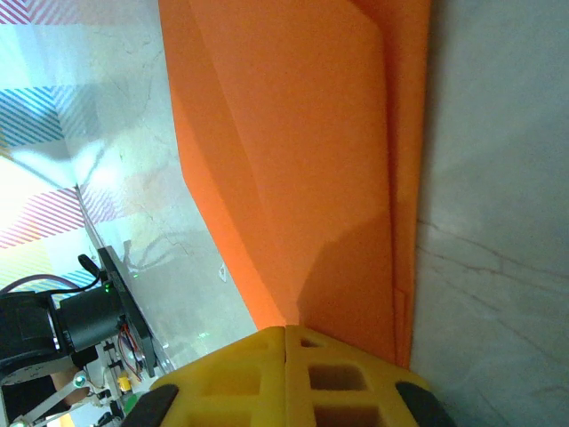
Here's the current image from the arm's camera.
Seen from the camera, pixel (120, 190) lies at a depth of 26 centimeters.
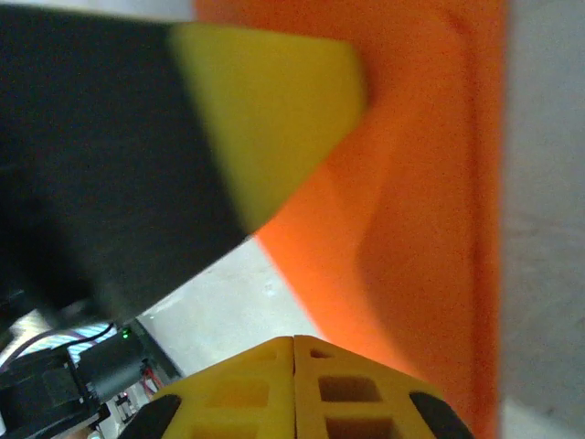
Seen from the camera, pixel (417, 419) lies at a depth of 6 centimeters.
